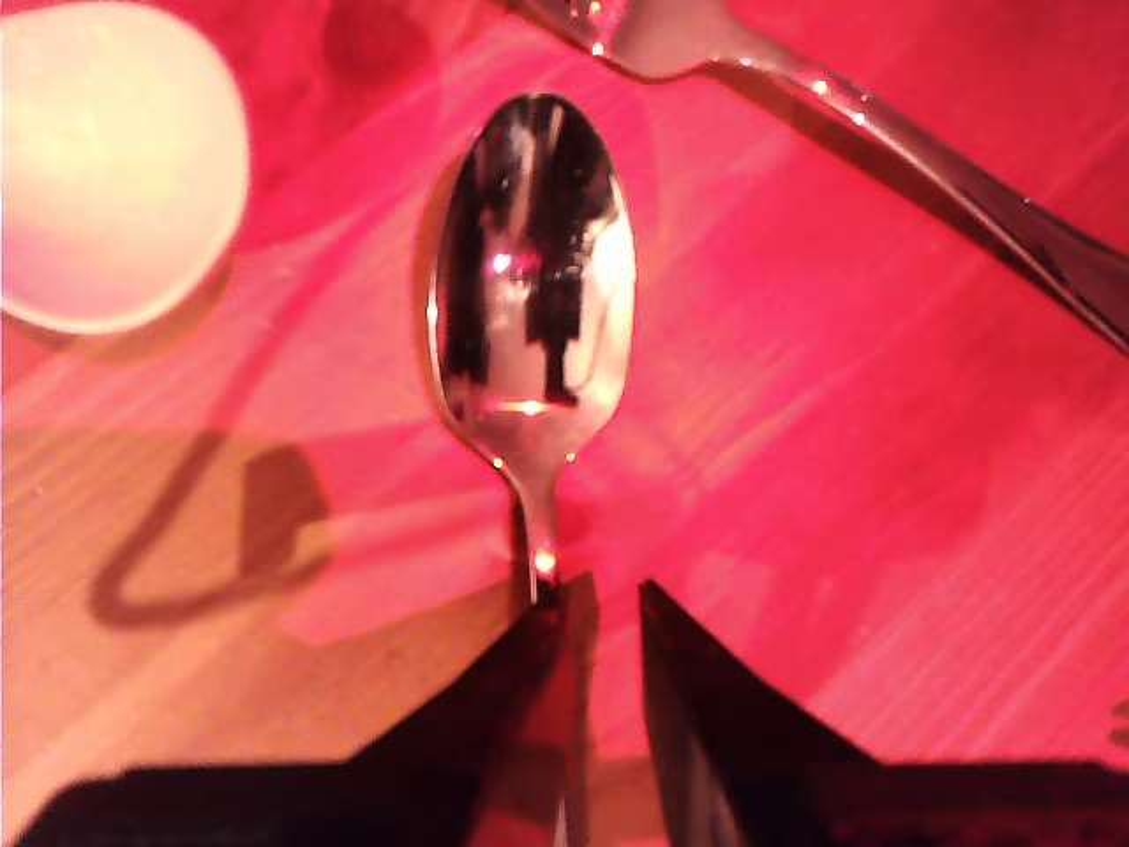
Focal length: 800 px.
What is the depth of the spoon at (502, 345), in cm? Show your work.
True span ≈ 3.6 cm
Endpoints: (428, 338), (626, 358)
Apparent span = √((626 - 428)² + (358 - 338)²) = 199 px
Depth = focal length · true span / apparent span = 800 · 3.6 / 199 = 14.5 cm
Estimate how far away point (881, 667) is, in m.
0.17
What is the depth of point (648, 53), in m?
0.15
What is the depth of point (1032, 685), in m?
0.18
